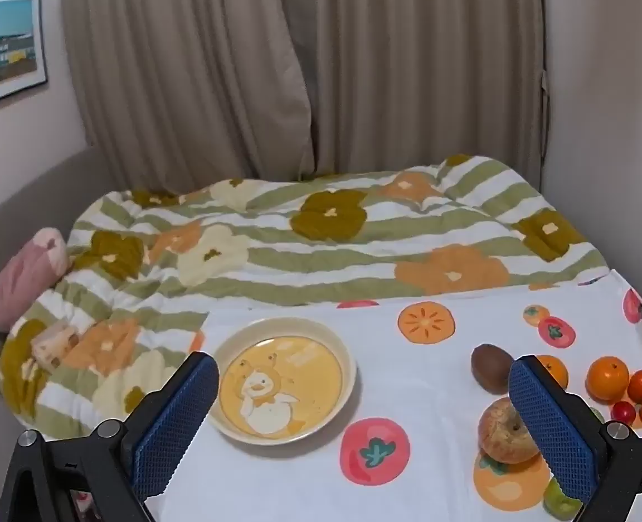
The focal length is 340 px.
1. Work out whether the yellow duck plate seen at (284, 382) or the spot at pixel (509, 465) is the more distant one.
Looks like the yellow duck plate seen at (284, 382).
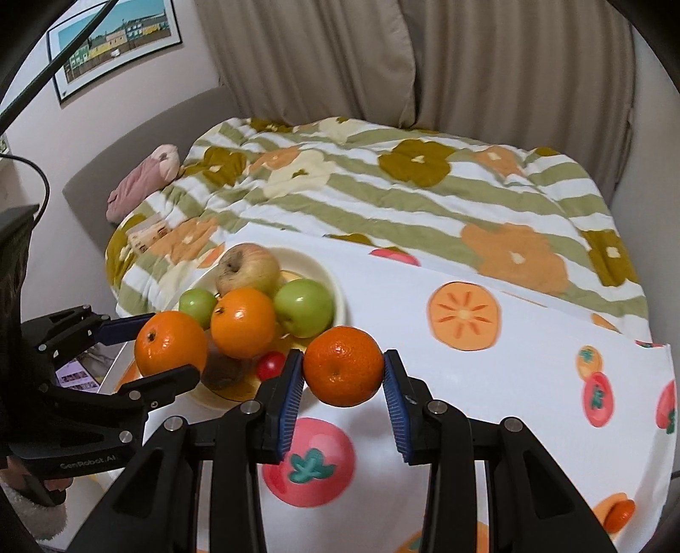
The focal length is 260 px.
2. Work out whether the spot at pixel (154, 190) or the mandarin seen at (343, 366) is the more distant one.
Looks like the spot at pixel (154, 190).
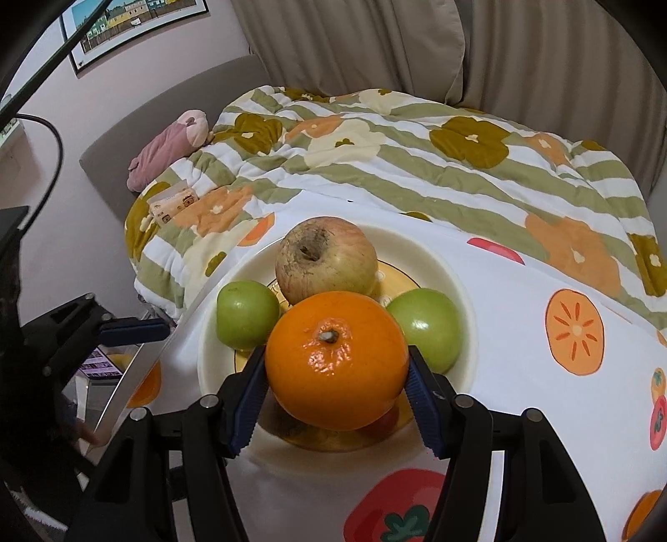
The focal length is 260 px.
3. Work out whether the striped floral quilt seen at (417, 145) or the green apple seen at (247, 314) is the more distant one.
Looks like the striped floral quilt.
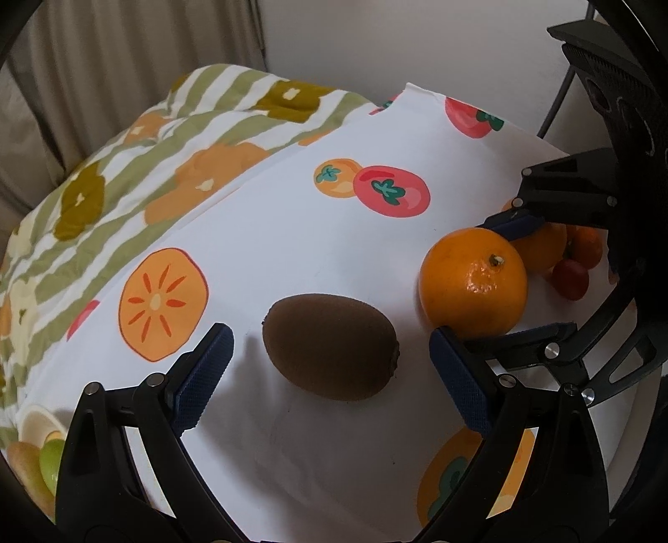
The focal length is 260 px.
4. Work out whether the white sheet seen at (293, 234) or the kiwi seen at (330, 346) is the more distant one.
Looks like the white sheet.
